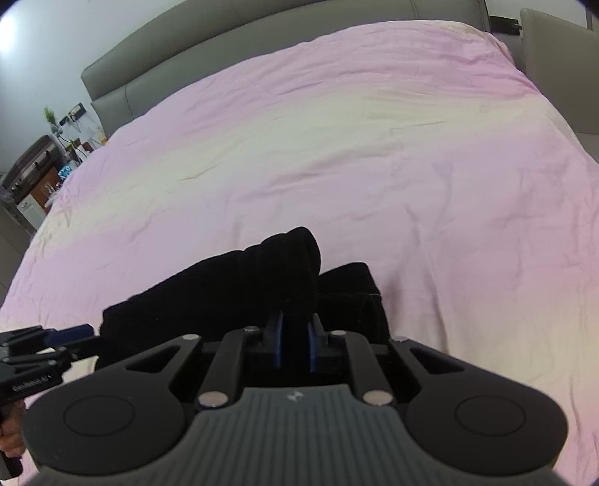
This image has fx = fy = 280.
The spot at 97,67 and the spot at 118,205: distance?
Options: 114.4 cm | 181.9 cm
Answer: 114.4 cm
Please report the distance between the lens and the spot at 169,80.
Options: 66.1 cm | 96.2 cm
Answer: 96.2 cm
Does the spot at 81,148 or the spot at 384,214 sit farther from the camera?
Options: the spot at 384,214 | the spot at 81,148
Answer: the spot at 81,148
the depth at the spot at 97,67?
Options: 24.3 cm | 12.2 cm | 96.3 cm | 48.4 cm
Answer: 96.3 cm
Find the real distance, not the image one, between the spot at 169,80 and the spot at 328,391.
Options: 205.3 cm | 132.6 cm
Answer: 132.6 cm
Depth check: which is nearer the camera, the spot at 328,391 or the spot at 118,205?
Options: the spot at 118,205 | the spot at 328,391
Answer: the spot at 328,391
20 cm — is the spot at 476,46 closer than that to the camera?
Options: Yes | No
Answer: No
how far apart the spot at 384,214 and the spot at 81,148
Options: 208.0 cm | 120.8 cm | 70.2 cm | 358.1 cm
Answer: 208.0 cm
